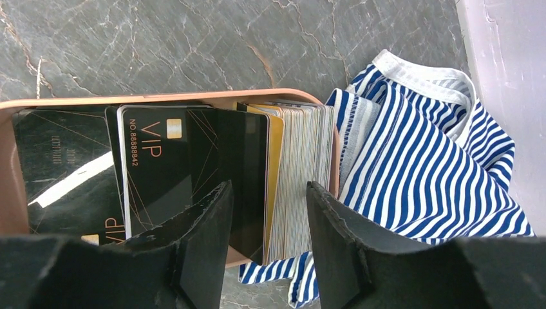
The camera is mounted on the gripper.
If this image were split down the middle into two tiles, which tile would lack the black VIP card near <61, 136>, right or left? Answer: Right.
If the black VIP card near <61, 136> were knocked straight sideways toward the closer of the photo's left and right edges, which edge would it head for, right or left? Answer: Left.
After a horizontal flip of this frame, like a selfie preview, where would the card holder near <14, 212> appear: left or right? Answer: Right.
